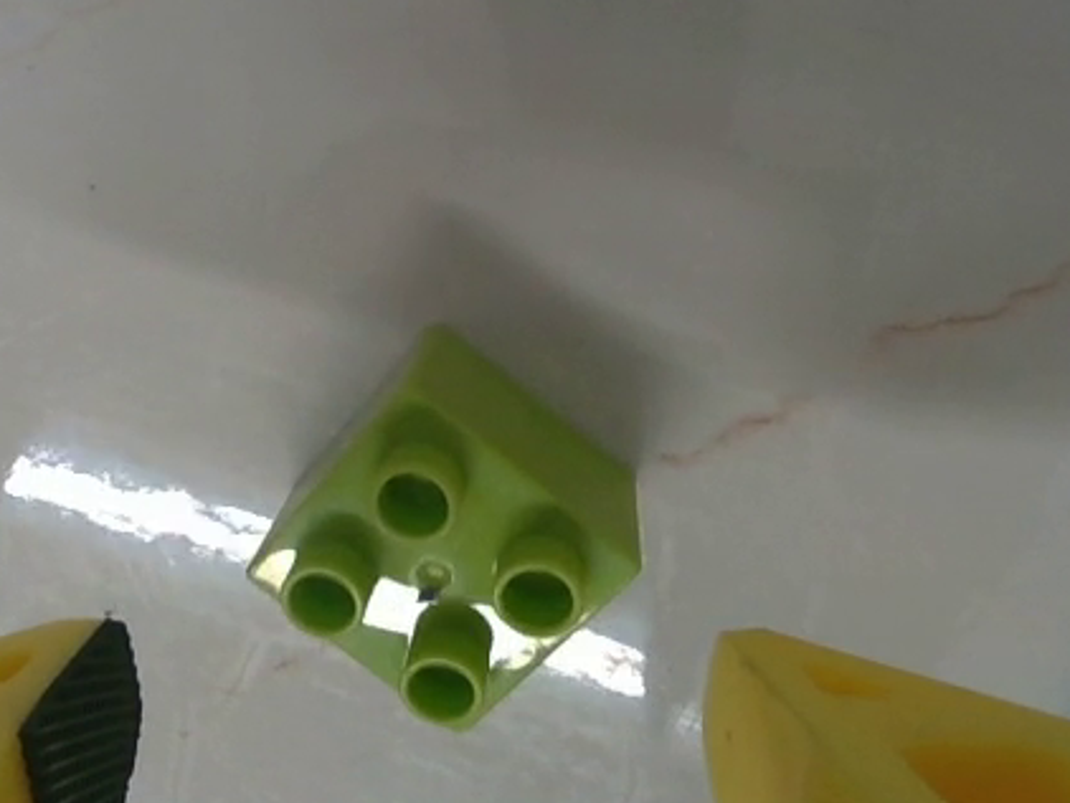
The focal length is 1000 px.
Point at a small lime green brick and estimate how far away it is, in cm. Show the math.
Position in the image: (462, 528)
Edge pixels: (363, 664), (556, 413)
Apparent span = sqrt((556 - 363)^2 + (664 - 413)^2) = 317 px
Physical span ≈ 3.6 cm
Depth = focal length * physical span / apparent span = 1000 * 3.6 / 317 = 11.4 cm
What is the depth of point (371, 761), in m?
0.14
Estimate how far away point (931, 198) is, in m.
0.10
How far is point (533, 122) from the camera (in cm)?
10.8
